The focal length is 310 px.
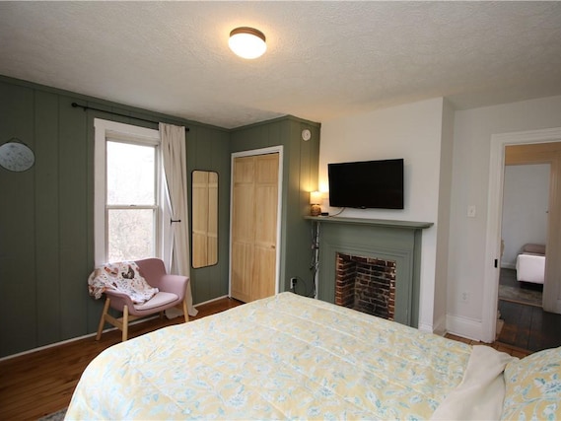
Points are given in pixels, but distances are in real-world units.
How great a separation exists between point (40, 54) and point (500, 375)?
3360 millimetres

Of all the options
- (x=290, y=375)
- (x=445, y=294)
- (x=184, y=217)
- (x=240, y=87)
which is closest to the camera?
(x=290, y=375)

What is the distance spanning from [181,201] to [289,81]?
2.06 m

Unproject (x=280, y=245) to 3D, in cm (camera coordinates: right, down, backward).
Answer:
(0, 42, -374)

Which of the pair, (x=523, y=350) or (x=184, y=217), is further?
(x=184, y=217)

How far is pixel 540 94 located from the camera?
2.65 m

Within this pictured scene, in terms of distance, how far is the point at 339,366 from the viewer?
143 centimetres

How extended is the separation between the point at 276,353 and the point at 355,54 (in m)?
1.92

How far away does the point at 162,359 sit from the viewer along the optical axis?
1.49 metres

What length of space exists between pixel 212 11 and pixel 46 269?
9.09 ft

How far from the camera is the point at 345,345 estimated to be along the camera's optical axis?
164cm

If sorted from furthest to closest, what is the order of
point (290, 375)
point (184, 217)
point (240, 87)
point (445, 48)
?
1. point (184, 217)
2. point (240, 87)
3. point (445, 48)
4. point (290, 375)

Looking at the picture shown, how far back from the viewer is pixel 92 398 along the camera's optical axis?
1.32 m

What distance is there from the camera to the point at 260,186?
4024 mm

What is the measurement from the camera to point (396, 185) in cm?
316

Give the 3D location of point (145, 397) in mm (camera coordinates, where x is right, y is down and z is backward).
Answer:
(-523, 728, -1215)

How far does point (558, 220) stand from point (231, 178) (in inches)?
170

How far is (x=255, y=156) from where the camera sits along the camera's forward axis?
4.07 metres

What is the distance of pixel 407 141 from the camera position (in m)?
3.14

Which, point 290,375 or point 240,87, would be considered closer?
point 290,375

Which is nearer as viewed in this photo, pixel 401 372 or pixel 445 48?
pixel 401 372

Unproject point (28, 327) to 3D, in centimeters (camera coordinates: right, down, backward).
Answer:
(-228, 106, -288)

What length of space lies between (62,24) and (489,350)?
297cm
